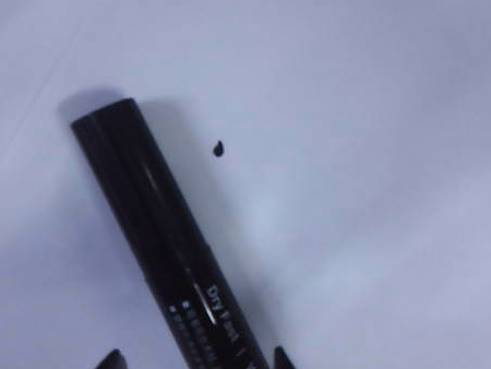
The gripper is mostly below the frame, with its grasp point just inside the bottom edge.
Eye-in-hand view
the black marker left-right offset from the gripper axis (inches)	0.2 left
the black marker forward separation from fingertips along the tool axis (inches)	0.7
